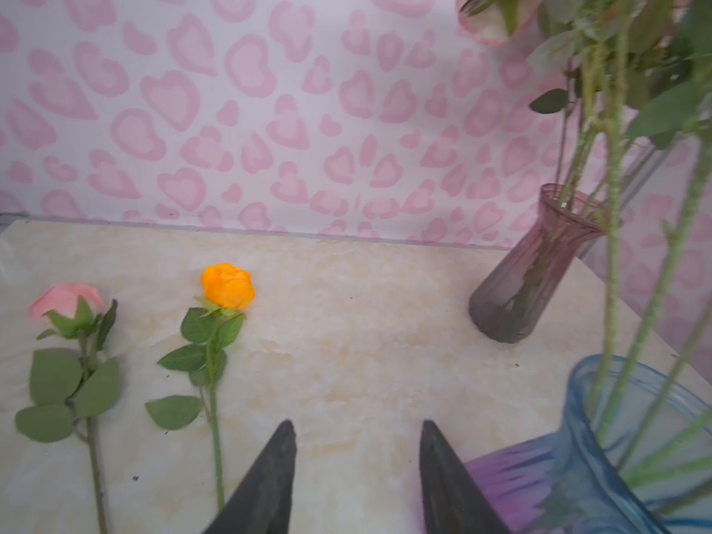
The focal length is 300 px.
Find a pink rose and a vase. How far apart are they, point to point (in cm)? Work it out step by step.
Pink rose: at (59, 299), depth ≈ 32.3 cm
Vase: at (510, 299), depth ≈ 43.6 cm
Offset in the image plane ≈ 54.7 cm
Depth offset = 43.6 − 32.3 = 11.3 cm
Distance = √(offset in the image plane² + depth offset²) = √(54.7² + 11.3²) = 55.9 cm
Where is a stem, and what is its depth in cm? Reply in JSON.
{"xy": [667, 390], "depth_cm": 16.9}
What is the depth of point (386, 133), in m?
0.513
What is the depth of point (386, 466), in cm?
31.3
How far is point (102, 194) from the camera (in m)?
0.488
